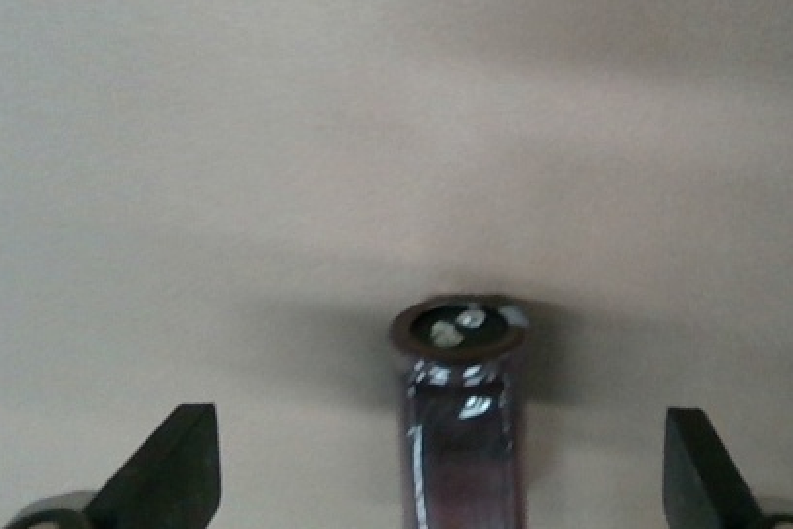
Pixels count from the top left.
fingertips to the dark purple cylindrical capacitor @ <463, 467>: 0.9 centimeters
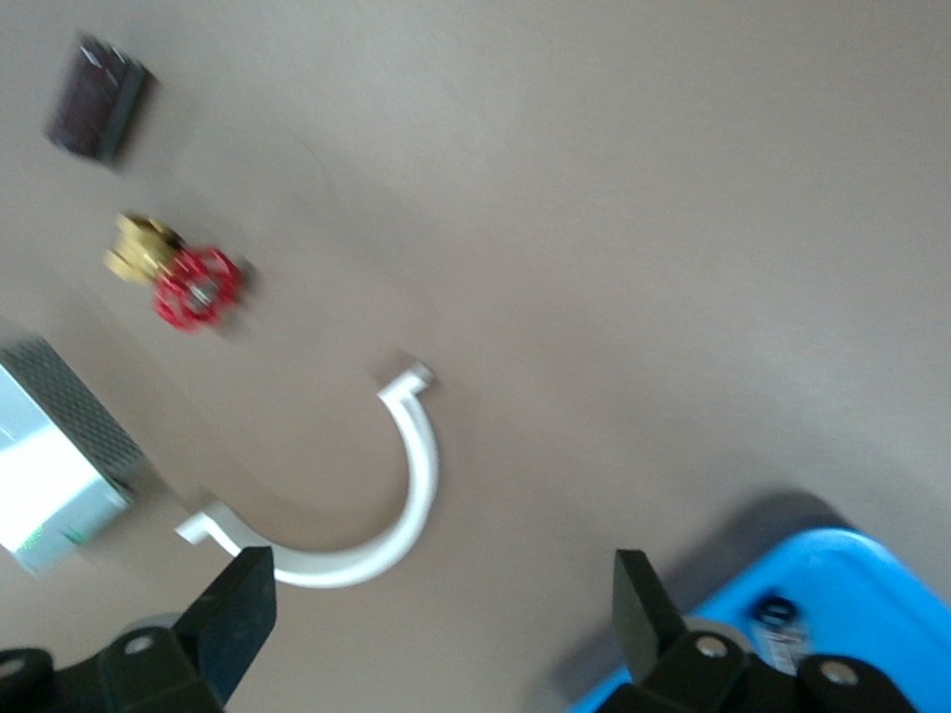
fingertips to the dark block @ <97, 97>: 32.5 centimeters
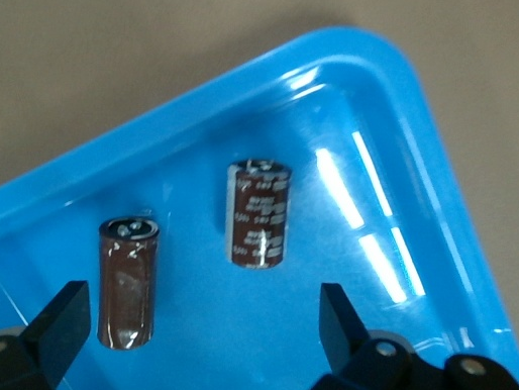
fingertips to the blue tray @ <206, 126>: 7.5 centimeters
